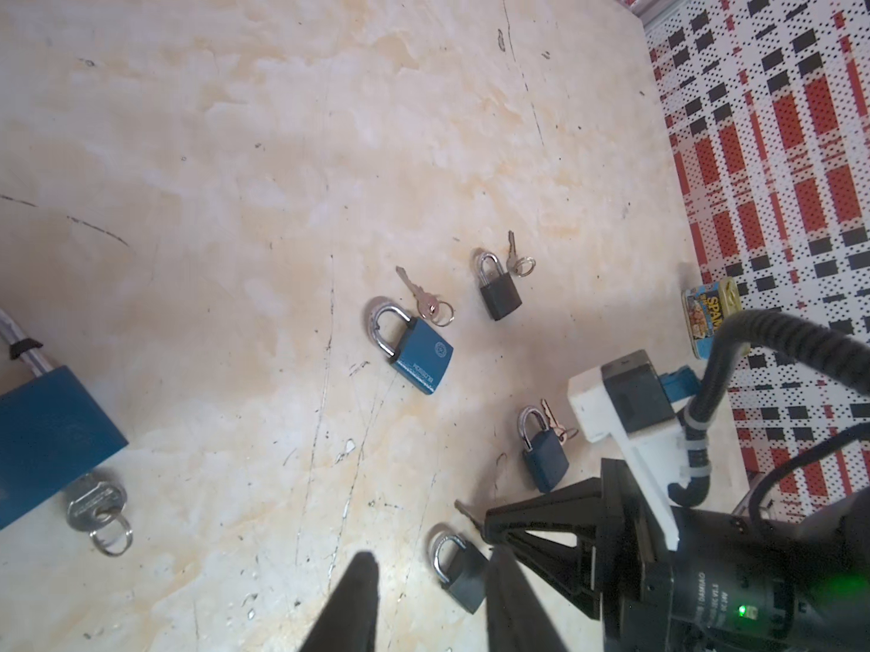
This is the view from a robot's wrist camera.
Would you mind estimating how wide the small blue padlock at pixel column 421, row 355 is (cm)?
4

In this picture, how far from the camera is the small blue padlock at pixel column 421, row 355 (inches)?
10

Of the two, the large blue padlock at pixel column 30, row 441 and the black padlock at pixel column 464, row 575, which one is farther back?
black padlock

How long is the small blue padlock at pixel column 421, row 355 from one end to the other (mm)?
61

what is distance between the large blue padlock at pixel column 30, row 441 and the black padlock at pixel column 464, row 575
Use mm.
231

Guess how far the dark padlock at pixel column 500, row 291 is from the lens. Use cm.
32

